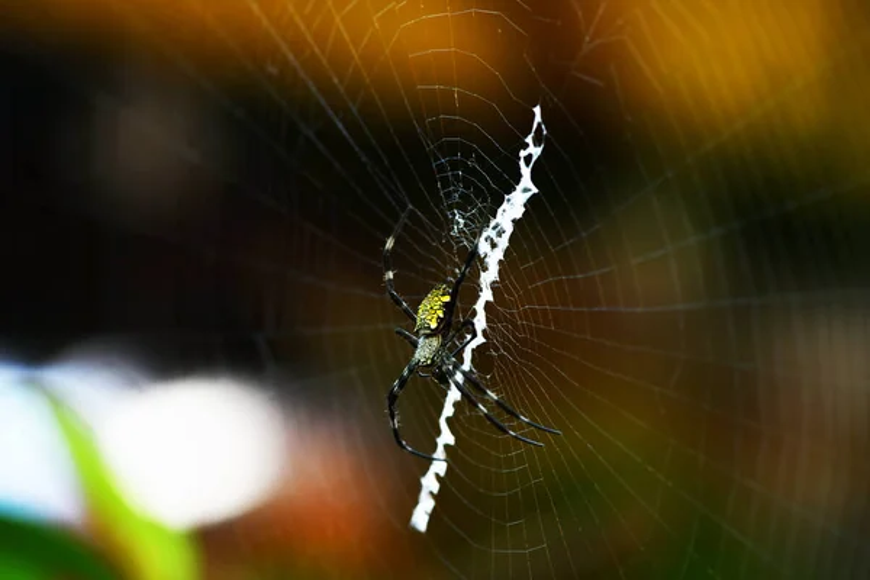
Guess the length of the spider. I need it in mm.

62 millimeters.

